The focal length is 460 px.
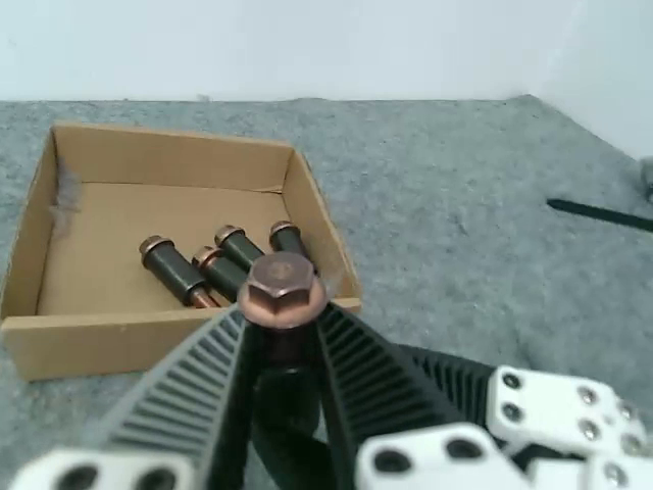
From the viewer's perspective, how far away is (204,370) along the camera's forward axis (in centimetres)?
9.6

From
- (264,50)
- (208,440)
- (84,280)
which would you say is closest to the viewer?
(208,440)

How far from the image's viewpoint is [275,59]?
543 mm

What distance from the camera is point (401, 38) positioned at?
60.1cm

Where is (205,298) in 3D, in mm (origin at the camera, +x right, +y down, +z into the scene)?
(-74, 36, 304)

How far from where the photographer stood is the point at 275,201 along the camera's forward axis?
431 mm

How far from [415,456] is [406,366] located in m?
0.03

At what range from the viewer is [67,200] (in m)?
0.36

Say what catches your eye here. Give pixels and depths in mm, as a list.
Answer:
- held bolt [283, 289]: 113 mm

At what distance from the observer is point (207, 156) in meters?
0.39

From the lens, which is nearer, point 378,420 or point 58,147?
point 378,420

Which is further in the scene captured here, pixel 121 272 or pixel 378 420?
pixel 121 272

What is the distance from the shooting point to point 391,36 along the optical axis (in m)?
0.59

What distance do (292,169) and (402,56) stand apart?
311 mm

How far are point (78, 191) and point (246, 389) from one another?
0.33 meters

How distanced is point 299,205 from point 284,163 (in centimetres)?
4.8

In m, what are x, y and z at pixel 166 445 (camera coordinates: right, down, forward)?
(-0.025, 0.033, 0.076)

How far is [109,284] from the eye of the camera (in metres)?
0.32
